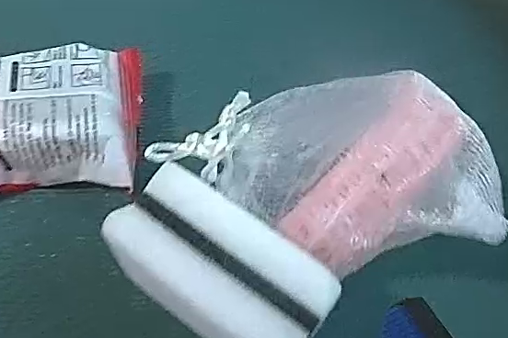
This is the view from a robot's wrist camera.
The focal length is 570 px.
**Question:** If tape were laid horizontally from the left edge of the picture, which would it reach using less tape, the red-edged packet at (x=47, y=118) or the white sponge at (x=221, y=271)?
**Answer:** the red-edged packet

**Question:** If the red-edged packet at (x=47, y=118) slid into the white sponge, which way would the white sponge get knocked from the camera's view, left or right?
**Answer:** right

